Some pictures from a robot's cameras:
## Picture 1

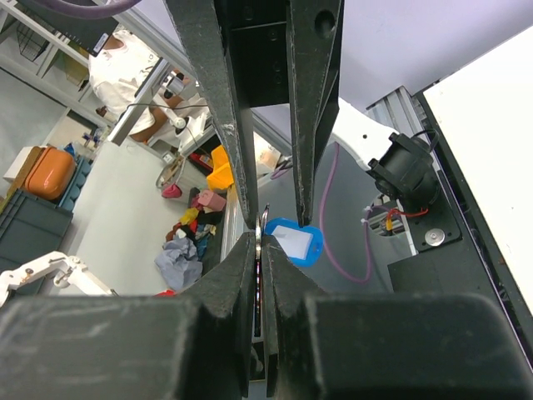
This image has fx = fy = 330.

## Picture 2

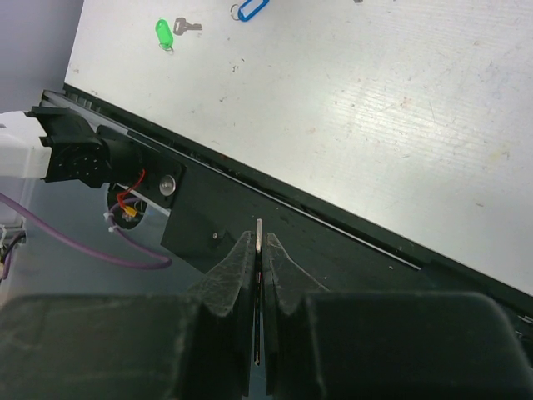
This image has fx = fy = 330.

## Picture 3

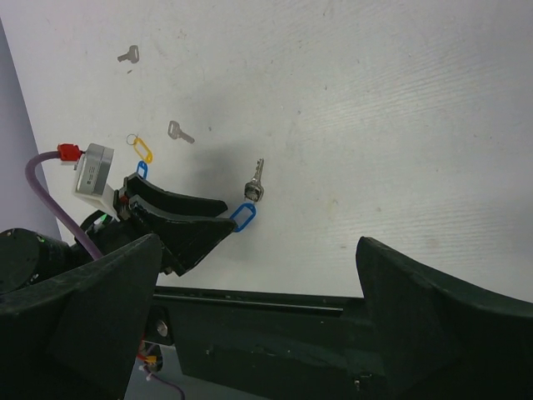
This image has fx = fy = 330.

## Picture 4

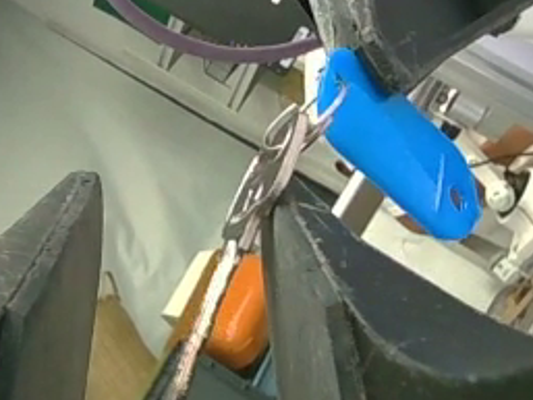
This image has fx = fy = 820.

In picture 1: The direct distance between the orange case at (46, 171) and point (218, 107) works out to two thousand three hundred seventy millimetres.
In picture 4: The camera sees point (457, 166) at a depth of one hundred sixty-six millimetres.
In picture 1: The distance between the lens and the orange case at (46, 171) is two thousand sixty-three millimetres.
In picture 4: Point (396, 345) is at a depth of seventy-five millimetres.
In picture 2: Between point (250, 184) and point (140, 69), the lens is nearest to point (250, 184).
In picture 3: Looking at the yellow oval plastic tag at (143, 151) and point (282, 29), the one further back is the yellow oval plastic tag at (143, 151).
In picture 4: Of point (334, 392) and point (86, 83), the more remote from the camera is point (86, 83).
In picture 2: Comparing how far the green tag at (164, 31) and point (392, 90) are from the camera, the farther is the green tag at (164, 31).
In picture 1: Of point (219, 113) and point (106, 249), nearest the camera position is point (219, 113).
